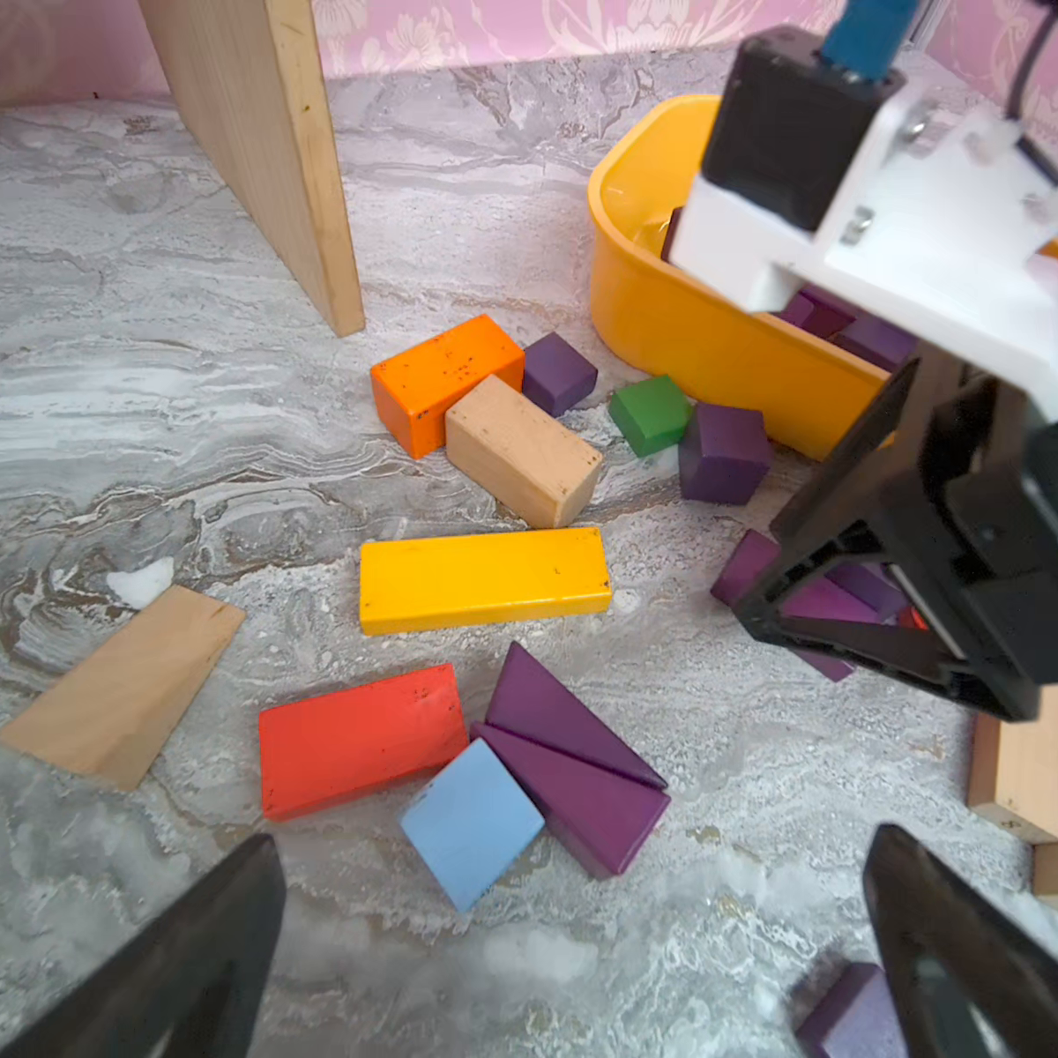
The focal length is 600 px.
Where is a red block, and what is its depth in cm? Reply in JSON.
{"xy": [346, 743], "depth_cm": 18.3}
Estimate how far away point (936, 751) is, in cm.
22.6
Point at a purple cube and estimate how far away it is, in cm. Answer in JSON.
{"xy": [727, 450], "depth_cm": 24.7}
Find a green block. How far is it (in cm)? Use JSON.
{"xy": [651, 406], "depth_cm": 27.4}
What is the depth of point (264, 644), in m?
0.209
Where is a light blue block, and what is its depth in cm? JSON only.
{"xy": [474, 821], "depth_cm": 16.4}
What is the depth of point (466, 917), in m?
0.178
